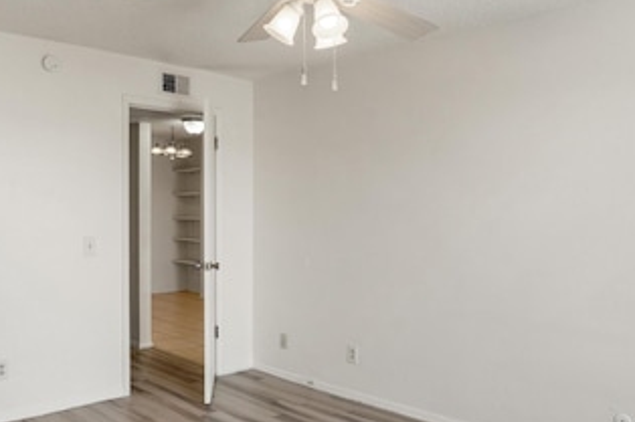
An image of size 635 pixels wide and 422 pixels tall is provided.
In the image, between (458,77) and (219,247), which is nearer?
(458,77)

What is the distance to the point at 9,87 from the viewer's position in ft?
12.2

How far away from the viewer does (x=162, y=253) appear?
9871mm

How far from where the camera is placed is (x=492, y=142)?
3.71 meters

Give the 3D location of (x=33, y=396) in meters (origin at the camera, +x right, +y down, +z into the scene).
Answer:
(-1.88, 1.23, 3.82)

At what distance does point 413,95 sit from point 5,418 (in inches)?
133

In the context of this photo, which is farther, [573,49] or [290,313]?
[290,313]

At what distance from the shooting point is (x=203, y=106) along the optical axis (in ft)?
15.0

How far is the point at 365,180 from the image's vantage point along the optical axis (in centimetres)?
436

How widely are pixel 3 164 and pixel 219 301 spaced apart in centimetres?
198

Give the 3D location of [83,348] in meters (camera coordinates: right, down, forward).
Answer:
(-1.64, 0.96, 4.09)

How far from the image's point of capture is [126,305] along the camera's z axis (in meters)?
4.35

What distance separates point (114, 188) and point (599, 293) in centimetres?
314

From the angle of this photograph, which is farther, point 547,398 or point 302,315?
point 302,315

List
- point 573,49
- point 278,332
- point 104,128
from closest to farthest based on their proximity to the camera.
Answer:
1. point 573,49
2. point 104,128
3. point 278,332

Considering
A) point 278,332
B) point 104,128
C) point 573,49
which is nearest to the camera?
point 573,49

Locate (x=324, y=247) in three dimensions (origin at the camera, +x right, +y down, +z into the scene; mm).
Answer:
(38, 281, 4642)

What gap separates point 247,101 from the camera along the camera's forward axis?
5181 millimetres

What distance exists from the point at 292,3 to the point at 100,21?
1.73 meters

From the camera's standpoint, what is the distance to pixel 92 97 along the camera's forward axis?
4.12 m

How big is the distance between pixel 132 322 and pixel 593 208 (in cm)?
436

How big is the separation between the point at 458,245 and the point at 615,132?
1.08m

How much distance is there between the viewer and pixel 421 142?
4.03 meters
